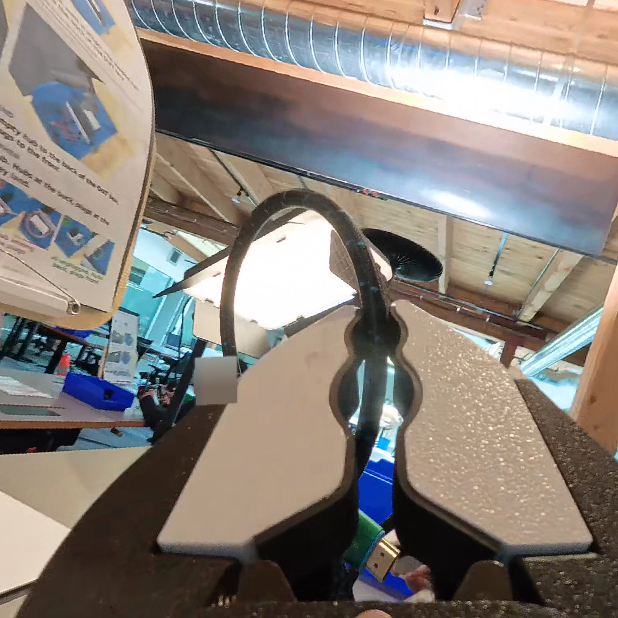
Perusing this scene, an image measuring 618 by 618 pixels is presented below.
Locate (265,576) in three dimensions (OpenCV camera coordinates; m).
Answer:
(-0.005, 0.036, 0.058)

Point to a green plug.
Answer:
(365, 539)

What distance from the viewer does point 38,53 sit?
0.37 m

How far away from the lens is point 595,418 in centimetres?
157.0

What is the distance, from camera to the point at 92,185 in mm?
417

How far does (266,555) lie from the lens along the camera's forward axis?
6.3 centimetres

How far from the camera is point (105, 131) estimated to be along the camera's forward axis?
16.87 inches

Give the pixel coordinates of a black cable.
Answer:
[306, 204]

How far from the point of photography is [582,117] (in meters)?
1.60

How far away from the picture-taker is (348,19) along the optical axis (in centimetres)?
194.0

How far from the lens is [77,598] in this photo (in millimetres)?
60
